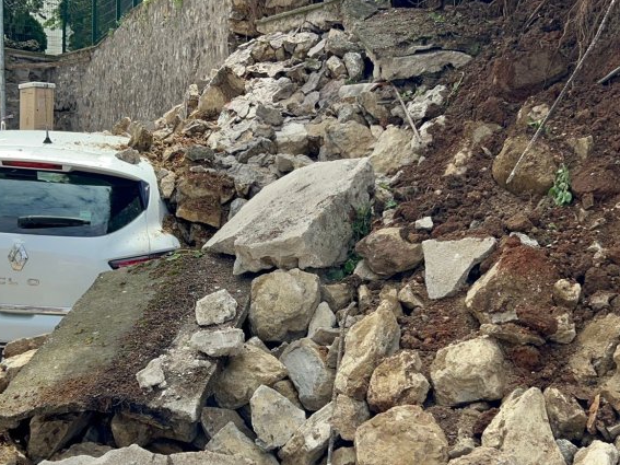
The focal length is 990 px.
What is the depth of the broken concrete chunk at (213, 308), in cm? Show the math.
Opposite edges: (194, 308), (237, 308)
True size ≈ 22.1 cm
Size in pixels = 237 - 194 = 43 px
Depth = focal length * true size / size in pixels = 990 * 22.1 / 43 = 508.8 cm
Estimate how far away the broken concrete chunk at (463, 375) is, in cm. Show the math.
Opposite edges: (429, 371), (507, 371)
True size ≈ 33.1 cm
Size in pixels = 507 - 429 = 78 px
Depth = focal length * true size / size in pixels = 990 * 33.1 / 78 = 420.1 cm
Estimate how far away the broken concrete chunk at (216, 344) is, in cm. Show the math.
Opposite edges: (189, 345), (244, 340)
True size ≈ 26.6 cm
Size in pixels = sqrt((244 - 189)^2 + (345 - 340)^2) = 55 px
Depth = focal length * true size / size in pixels = 990 * 26.6 / 55 = 478.8 cm
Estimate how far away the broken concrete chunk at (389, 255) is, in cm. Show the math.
Opposite edges: (355, 250), (422, 250)
True size ≈ 34.9 cm
Size in pixels = 422 - 355 = 67 px
Depth = focal length * true size / size in pixels = 990 * 34.9 / 67 = 515.7 cm
